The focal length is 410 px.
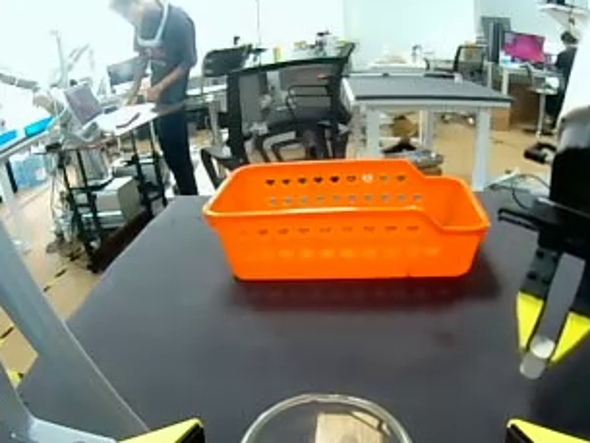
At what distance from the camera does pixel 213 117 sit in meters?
2.382

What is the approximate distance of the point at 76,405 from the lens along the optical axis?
1.009 feet

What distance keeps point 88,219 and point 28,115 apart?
5.046ft

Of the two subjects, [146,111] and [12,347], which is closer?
[12,347]

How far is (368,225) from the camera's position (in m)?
0.390

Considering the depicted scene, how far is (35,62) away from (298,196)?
5948 millimetres

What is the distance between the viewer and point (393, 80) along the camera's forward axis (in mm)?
2058

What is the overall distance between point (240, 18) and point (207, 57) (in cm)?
298.8

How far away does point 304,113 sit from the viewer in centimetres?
143.8

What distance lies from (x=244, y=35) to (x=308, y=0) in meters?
0.871

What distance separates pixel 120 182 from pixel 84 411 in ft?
7.818

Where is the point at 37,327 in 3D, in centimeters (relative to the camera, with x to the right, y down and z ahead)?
(-13.9, 5.0, 18.2)

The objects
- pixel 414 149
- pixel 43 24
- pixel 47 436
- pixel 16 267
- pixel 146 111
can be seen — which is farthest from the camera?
pixel 43 24

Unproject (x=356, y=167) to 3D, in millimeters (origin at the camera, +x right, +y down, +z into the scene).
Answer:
(78, -70, 522)

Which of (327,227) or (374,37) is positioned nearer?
(327,227)

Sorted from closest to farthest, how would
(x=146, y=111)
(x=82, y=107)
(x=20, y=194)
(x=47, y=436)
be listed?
(x=47, y=436), (x=82, y=107), (x=146, y=111), (x=20, y=194)

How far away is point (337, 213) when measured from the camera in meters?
0.386

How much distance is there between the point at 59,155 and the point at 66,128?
2.692ft

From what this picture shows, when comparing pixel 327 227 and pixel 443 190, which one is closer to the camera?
pixel 327 227

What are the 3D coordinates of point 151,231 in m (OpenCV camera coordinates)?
(-0.221, 0.010, 0.606)

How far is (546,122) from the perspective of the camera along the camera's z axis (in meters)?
3.839

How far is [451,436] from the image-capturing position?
0.803 feet

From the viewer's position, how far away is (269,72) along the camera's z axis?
1275 mm
